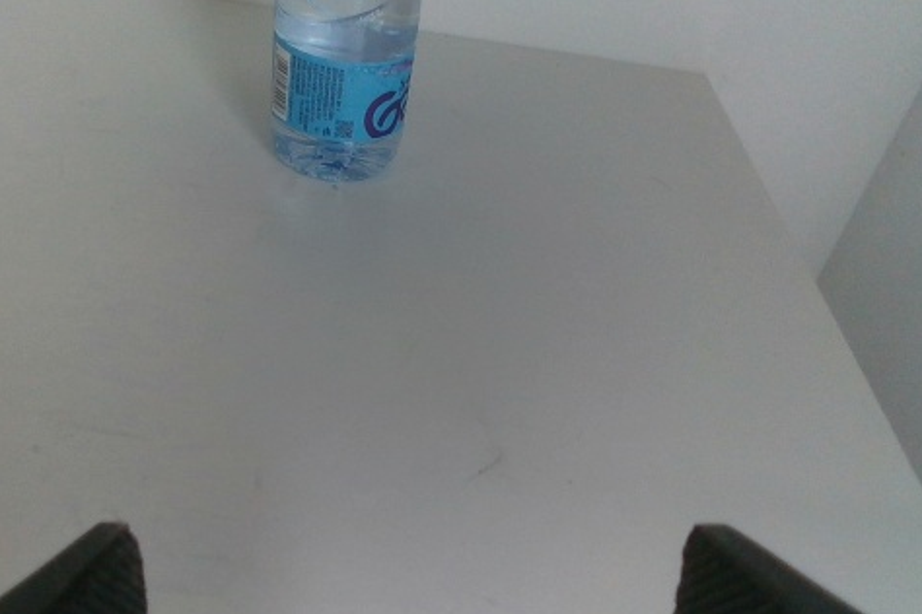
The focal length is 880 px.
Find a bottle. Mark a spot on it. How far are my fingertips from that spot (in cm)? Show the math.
Where the fingertips would meet: pixel (411, 589), depth ≈ 11.9 cm
Bottle: pixel (345, 37), depth ≈ 37.5 cm
Forward = object depth - fingertip depth = 37.5 - 11.9 = 25.6 cm
Right of the fingertips ≈ -1.2 cm
Down from the fingertips ≈ -16.6 cm
Straight-line distance = sqrt(forward^2 + right^2 + down^2) = sqrt(25.6^2 + (-1.2)^2 + (-16.6)^2) = 30.5 cm
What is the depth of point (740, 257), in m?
0.426
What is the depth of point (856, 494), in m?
0.310
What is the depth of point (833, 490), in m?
0.310
